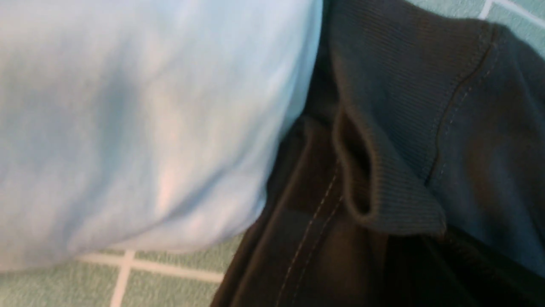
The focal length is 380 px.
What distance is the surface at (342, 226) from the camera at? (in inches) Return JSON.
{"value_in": 4.1}
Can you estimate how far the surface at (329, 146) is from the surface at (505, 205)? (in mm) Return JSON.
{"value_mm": 64}
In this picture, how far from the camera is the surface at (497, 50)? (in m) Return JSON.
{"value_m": 0.125}
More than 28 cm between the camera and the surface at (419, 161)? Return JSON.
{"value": false}
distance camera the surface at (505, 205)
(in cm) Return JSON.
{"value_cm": 12.3}
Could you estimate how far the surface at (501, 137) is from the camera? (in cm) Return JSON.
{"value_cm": 12.7}
